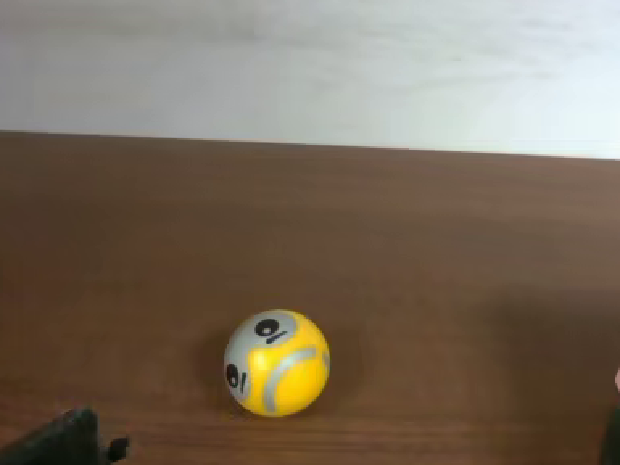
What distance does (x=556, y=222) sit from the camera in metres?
0.467

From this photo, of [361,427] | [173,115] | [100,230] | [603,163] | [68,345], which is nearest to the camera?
[361,427]

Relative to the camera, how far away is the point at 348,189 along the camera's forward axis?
53.2cm

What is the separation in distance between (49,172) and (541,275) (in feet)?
1.640

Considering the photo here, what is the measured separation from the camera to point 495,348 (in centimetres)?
33.5

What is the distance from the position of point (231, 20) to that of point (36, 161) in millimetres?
263

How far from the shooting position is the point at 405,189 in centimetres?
53.0

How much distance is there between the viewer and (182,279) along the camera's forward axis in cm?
41.1

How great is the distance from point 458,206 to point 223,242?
22.2 centimetres

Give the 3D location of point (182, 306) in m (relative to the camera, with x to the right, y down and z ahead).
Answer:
(-0.090, 0.054, 0.385)

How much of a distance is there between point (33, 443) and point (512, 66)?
0.576 m

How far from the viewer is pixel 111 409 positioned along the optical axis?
1.012ft

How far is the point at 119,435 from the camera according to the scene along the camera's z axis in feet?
0.962

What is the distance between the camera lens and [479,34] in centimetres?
54.0

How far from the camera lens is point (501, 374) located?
0.316m

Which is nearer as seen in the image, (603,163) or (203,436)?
(203,436)

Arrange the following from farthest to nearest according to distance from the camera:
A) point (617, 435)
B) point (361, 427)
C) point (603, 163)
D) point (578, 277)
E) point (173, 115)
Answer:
point (173, 115)
point (603, 163)
point (578, 277)
point (361, 427)
point (617, 435)

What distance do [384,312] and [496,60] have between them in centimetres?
33.6

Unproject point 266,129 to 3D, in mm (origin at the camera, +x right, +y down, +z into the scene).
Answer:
(-49, -121, 629)

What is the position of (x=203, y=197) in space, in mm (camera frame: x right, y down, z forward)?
(-101, -34, 522)

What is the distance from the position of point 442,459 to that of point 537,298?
164mm

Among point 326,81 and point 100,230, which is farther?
point 326,81

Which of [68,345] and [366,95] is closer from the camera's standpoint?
[68,345]
